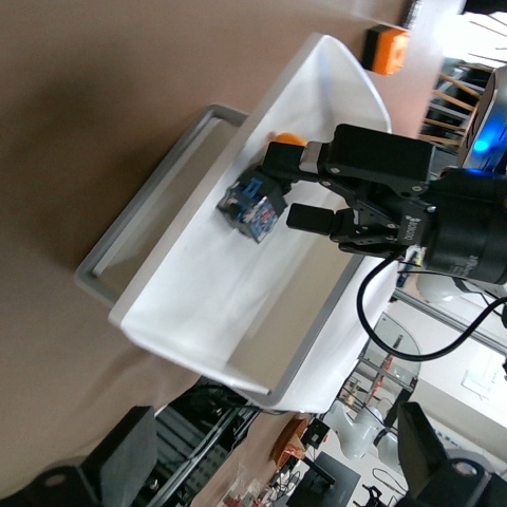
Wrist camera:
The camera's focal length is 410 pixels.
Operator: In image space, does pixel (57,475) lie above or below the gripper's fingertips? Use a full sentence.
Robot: Pixel (57,475) appears below the gripper's fingertips in the photo.
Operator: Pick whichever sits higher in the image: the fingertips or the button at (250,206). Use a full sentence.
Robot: In the image, the button at (250,206) appears higher than the fingertips.
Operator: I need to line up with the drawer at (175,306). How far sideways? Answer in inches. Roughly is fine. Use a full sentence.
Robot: The horizontal offset in the image from the tool tip to the drawer at (175,306) is 4in to the left.
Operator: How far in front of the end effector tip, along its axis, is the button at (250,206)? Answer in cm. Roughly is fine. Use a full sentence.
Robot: The approach depth from the fingertips to the button at (250,206) is about 14cm.
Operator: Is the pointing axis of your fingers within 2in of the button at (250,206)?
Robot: no
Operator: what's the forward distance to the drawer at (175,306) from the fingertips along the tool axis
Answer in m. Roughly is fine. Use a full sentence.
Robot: The approach-axis offset between the TCP and the drawer at (175,306) is 0.16m.
